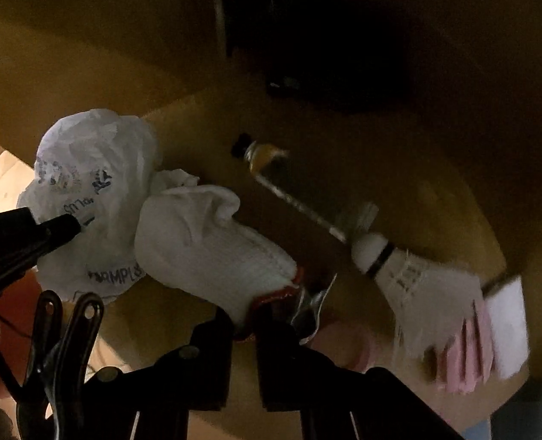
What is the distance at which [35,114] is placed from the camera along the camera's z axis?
14.5 cm

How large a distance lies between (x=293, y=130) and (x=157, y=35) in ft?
0.463

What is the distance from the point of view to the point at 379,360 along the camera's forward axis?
0.159 metres

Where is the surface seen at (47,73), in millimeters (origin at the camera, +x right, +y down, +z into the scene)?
(-167, -118, 123)

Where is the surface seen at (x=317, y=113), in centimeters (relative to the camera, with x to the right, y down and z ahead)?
(4.2, -9.5, 22.1)

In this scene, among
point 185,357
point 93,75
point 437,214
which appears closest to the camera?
point 185,357

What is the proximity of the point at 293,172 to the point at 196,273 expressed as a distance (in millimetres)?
122

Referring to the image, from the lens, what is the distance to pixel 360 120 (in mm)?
218

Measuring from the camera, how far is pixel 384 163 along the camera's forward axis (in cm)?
20.9

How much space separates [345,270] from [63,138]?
8.24 inches

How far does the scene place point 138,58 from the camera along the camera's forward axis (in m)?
0.167

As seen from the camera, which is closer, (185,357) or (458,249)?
(185,357)

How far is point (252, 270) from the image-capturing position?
120mm

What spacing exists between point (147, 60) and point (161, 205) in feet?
0.467

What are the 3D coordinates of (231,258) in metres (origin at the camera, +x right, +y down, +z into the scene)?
(-0.018, 0.018, 0.122)

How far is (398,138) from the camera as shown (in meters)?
0.213

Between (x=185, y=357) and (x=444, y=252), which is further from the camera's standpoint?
(x=444, y=252)

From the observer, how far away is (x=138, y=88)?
0.196 m

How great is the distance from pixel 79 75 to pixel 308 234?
22.6 cm

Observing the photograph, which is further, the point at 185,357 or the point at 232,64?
the point at 232,64

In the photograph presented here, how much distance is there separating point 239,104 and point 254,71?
0.046 m

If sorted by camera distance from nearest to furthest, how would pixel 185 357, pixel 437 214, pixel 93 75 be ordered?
pixel 185 357
pixel 93 75
pixel 437 214

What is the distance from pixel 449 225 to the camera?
0.633ft
